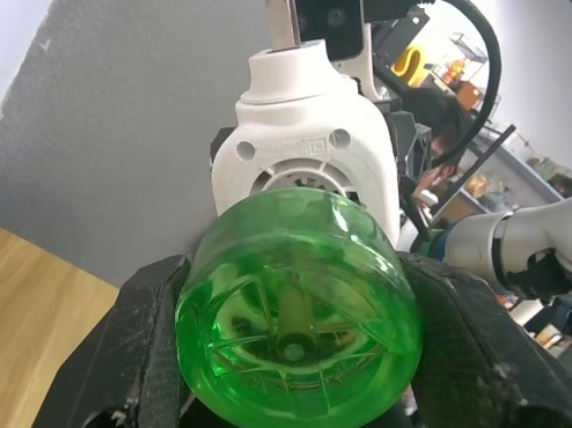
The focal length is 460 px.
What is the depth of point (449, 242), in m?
0.354
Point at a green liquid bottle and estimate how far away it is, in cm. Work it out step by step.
Location: (298, 319)
Edge pixels: (176, 313), (418, 313)
Size in the image = 418 - 176 = 242 px
True size ≈ 4.3 cm
Distance = focal length · true size / size in the image = 460 · 4.3 / 242 = 8.2 cm
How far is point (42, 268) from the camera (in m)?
0.515
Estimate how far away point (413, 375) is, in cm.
8.3
